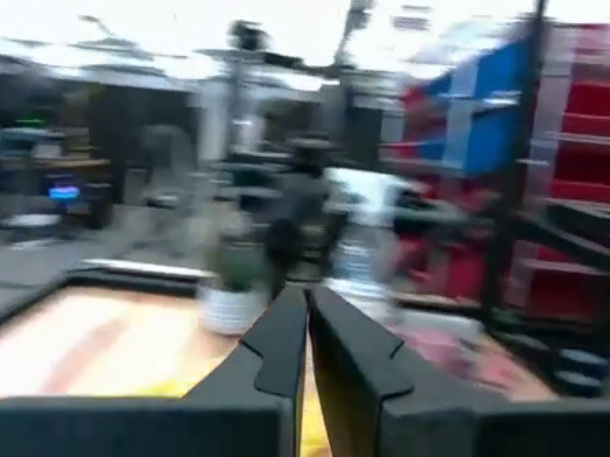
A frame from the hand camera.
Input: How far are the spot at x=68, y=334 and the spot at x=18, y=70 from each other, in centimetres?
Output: 398.4 centimetres
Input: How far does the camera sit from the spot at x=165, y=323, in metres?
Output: 0.574 metres
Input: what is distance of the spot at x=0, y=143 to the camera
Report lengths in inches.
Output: 142.5 inches
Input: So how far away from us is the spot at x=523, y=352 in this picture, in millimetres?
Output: 626 millimetres
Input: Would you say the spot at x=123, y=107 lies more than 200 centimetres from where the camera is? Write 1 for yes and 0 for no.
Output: 1
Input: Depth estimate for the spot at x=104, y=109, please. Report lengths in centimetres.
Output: 361.1 centimetres
